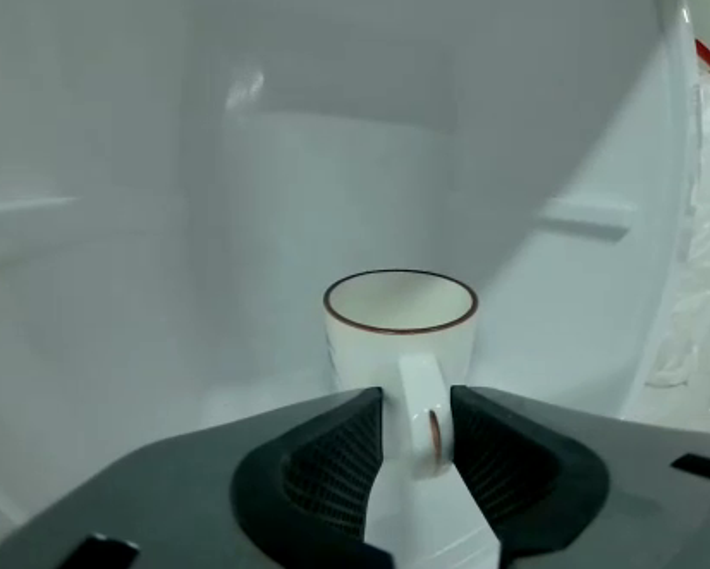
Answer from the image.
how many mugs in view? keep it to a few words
One mug

Tell me which of pixel 193,186 and the white ceramic cup at 399,336 sits nearer to the lens. Use a full sentence.
When pixel 193,186 and the white ceramic cup at 399,336 are compared by distance to the camera, the closer is the white ceramic cup at 399,336.

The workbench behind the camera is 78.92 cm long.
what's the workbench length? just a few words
78.92 cm

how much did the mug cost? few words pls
Can't tell from the photo

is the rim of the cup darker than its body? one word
Yes

Find the depth of pixel 365,146. Measure in m. Use a full sentence.
The image puts pixel 365,146 at a depth of 0.176 m.

